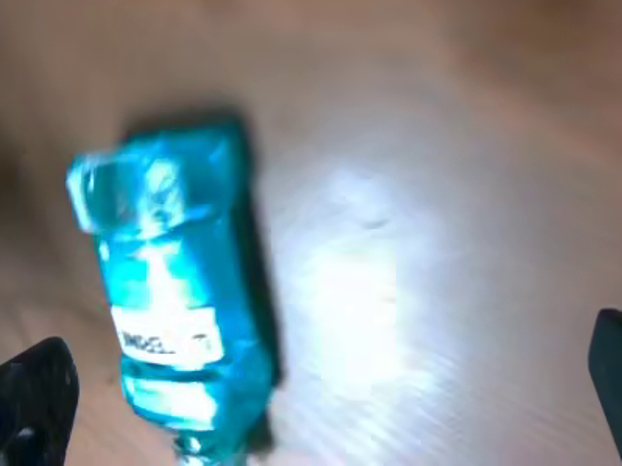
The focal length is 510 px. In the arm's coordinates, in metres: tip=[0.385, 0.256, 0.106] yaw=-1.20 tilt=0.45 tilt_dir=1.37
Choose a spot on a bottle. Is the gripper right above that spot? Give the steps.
Bottle: at (173, 293)
Spot straight below the gripper: (426, 223)
Offset right in the image ≈ -0.099 m
Offset up in the image ≈ -0.034 m
Image right, in the arm's axes = (cos(yaw), sin(yaw)) = (cos(-1.20), sin(-1.20)) = (0.362, -0.932)
Image up, in the arm's axes = (-sin(yaw), cos(yaw)) = (0.932, 0.362)
Move = offset right * image right + offset up * image up = -0.099 * (0.362, -0.932) + (-0.034) * (0.932, 0.362) = (-0.068, 0.080) m
Target = tip + move = (0.385, 0.256) + (-0.068, 0.080) = (0.317, 0.336) m
Length of the move = sqrt((-0.068)^2 + 0.080^2) = 0.105 m
Lined up (within 0.02 m)? 0.105 >= 0.02, so no
